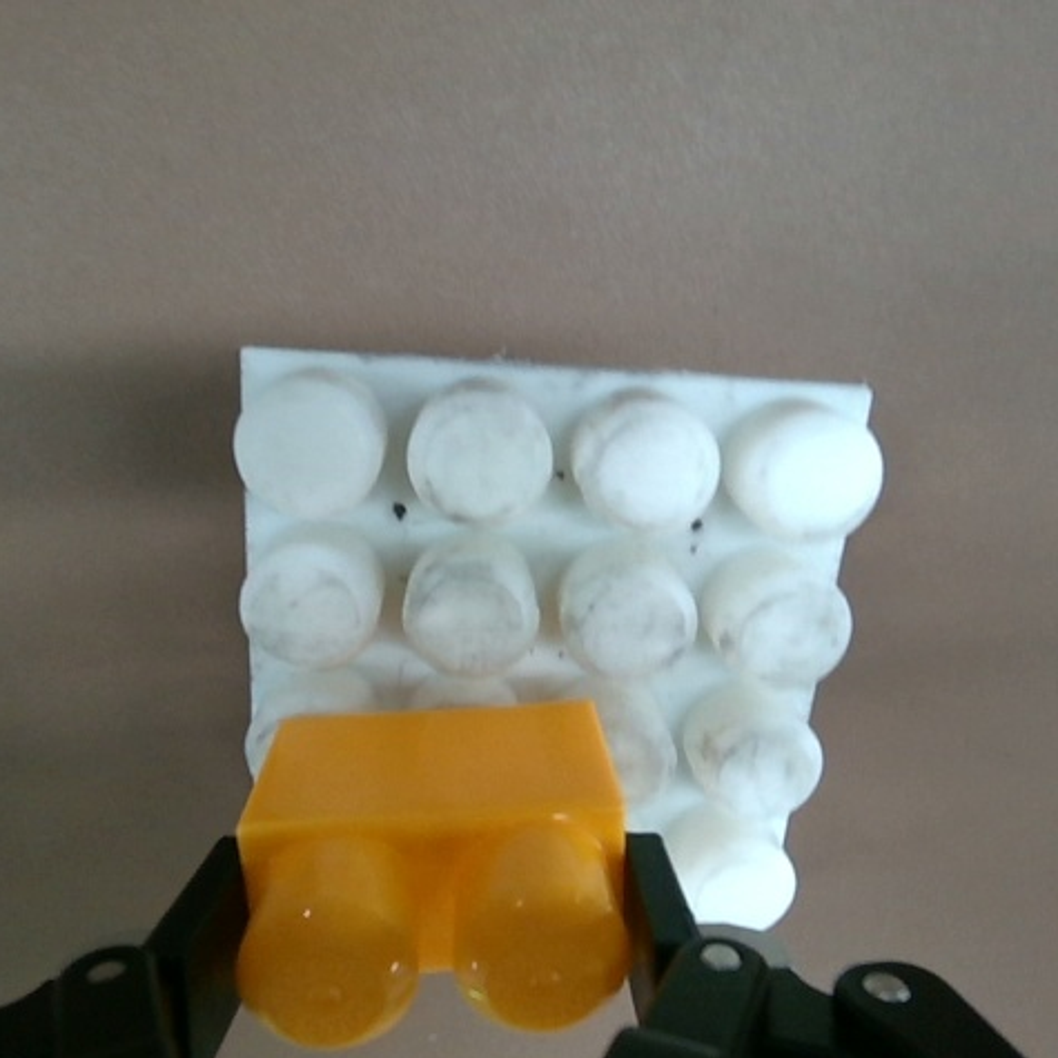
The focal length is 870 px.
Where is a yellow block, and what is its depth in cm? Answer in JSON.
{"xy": [433, 858], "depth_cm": 13.6}
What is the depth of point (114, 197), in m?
0.16
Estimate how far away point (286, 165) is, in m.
0.16
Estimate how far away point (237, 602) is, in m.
0.19
